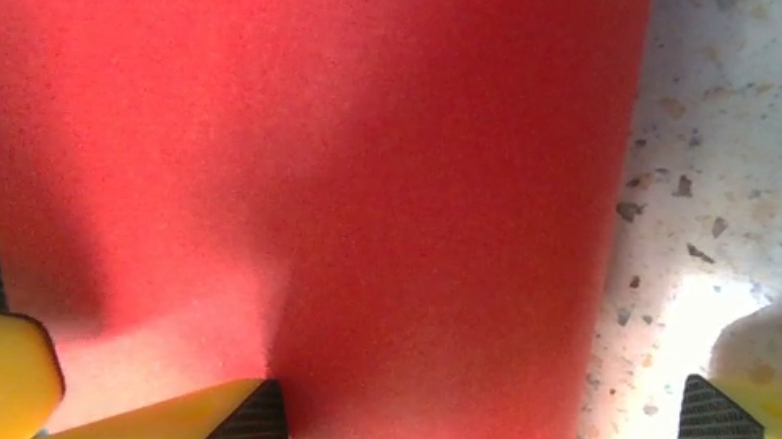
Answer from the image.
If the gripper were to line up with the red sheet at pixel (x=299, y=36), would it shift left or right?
For the red sheet at pixel (x=299, y=36), it's left.
